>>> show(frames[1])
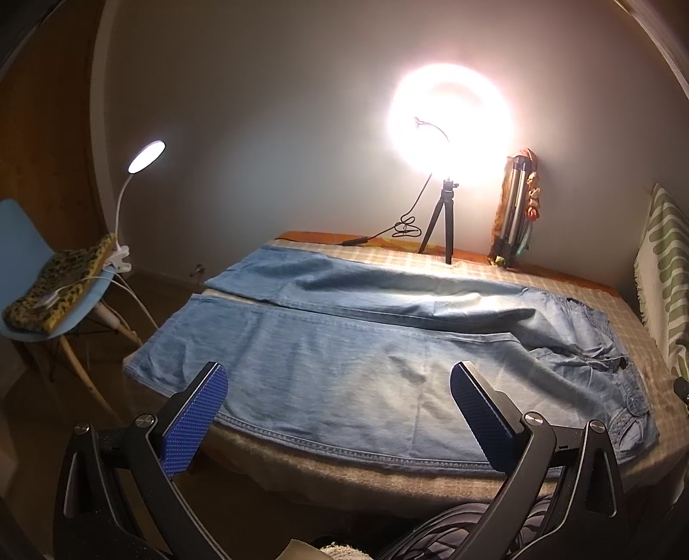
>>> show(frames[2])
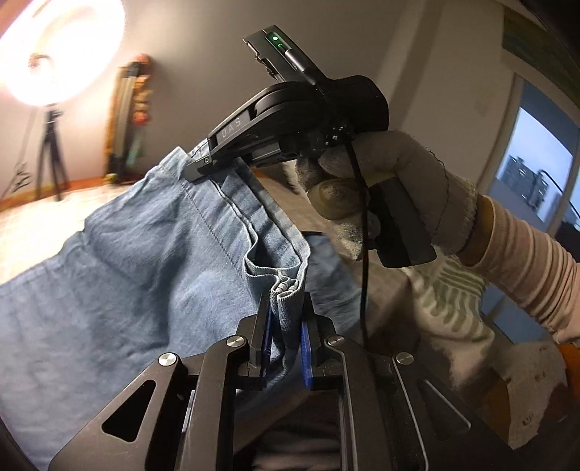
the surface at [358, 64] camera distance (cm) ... 74.0
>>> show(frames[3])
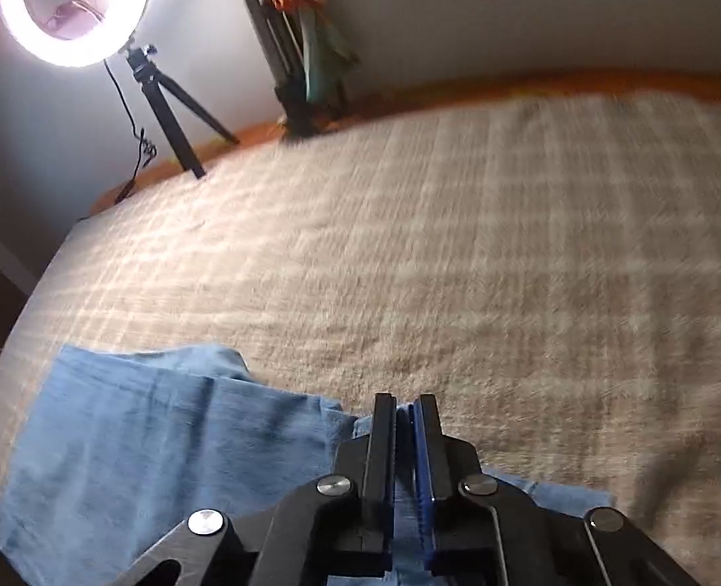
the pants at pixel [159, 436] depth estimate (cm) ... 24.8
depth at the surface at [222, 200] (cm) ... 42.6
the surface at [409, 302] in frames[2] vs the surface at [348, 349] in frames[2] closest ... surface at [348, 349] in frames[2]
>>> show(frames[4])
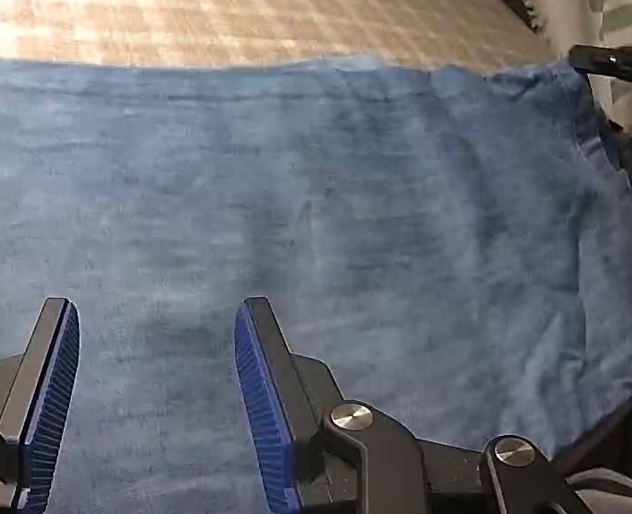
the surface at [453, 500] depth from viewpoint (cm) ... 7.3
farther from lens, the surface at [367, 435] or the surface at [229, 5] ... surface at [229, 5]
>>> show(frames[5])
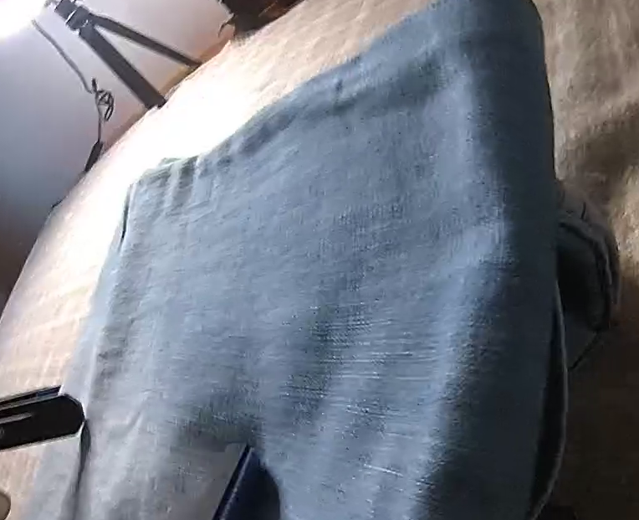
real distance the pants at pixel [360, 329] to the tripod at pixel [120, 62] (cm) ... 59.6
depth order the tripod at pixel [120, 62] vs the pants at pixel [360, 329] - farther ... tripod
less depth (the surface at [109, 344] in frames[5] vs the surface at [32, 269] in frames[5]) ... surface at [109, 344] in frames[5]
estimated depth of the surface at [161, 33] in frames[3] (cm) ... 42.3
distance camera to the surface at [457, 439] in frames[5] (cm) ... 6.6
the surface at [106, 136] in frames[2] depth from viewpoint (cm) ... 41.1
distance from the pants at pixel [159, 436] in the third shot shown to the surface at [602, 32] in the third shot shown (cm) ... 52.8
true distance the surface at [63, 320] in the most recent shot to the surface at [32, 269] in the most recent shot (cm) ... 37.0
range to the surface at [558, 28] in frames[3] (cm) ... 32.0
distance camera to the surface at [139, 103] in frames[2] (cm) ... 41.7
